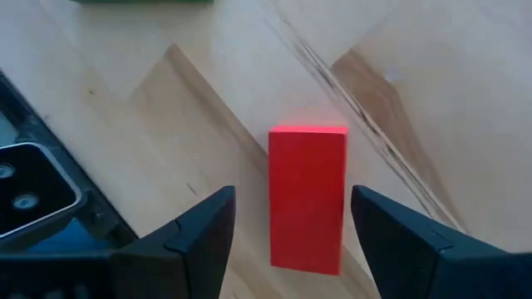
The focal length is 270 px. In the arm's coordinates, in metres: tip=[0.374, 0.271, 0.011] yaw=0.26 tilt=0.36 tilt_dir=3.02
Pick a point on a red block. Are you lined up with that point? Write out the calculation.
Red block: pixel (307, 148)
Where the gripper would land: (297, 196)
Error right in the image ≈ 0.004 m
Error up in the image ≈ 0.021 m
Image right, in the arm's axes = (cos(yaw), sin(yaw)) = (cos(0.26), sin(0.26)) = (0.966, 0.257)
Image up, in the arm's axes = (-sin(yaw), cos(yaw)) = (-0.257, 0.966)
Move = error right × image right + error up × image up = 0.004 × (0.966, 0.257) + 0.021 × (-0.257, 0.966) = (-0.002, 0.021) m
New position = tip + move = (0.374, 0.271) + (-0.002, 0.021) = (0.372, 0.292) m
Distance to move = √((-0.002)² + 0.021²) = 0.021 m
Lined up (within 0.02 m)? 0.021 ≥ 0.02, so no
